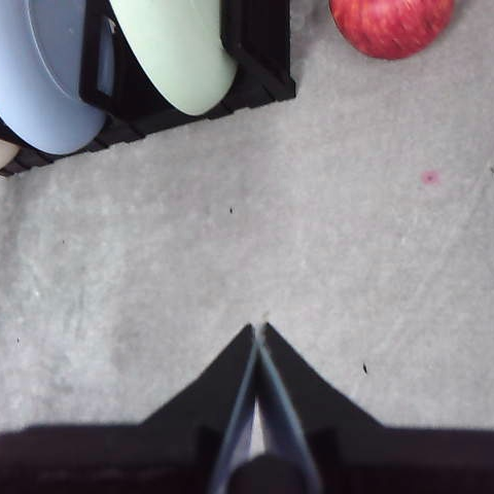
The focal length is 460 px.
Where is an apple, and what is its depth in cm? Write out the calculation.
Position in the image: (390, 30)
Edges: (339, 29), (443, 29)
Size in pixels = 443 - 339 = 104 px
Physical size ~ 6.5 cm
Distance = focal length * physical size / size in pixels = 460 * 6.5 / 104 = 28.8 cm
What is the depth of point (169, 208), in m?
0.42
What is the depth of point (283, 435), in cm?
9.1
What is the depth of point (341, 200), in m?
0.34
